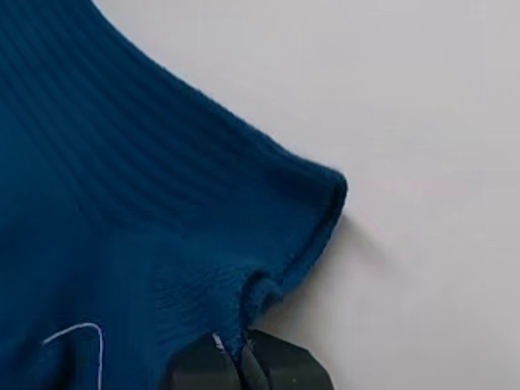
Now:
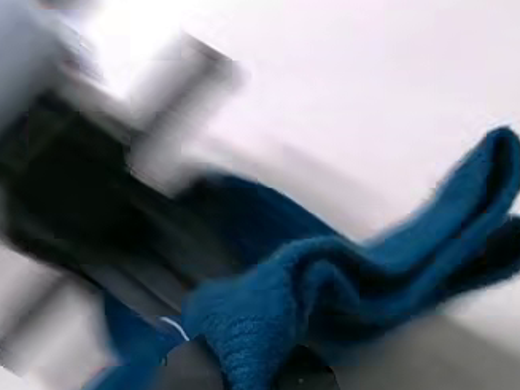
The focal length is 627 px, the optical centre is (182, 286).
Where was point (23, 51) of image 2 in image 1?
out of view
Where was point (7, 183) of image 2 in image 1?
out of view
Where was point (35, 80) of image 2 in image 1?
out of view
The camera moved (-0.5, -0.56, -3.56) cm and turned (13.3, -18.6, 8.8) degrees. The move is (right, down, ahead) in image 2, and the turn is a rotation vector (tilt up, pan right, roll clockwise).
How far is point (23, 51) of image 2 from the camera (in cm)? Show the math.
Match in image 1: out of view, so can't triangulate
Depth by eye ≈ 14.5 cm
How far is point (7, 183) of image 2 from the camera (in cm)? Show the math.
Match in image 1: out of view, so can't triangulate
Depth by eye ≈ 16.4 cm
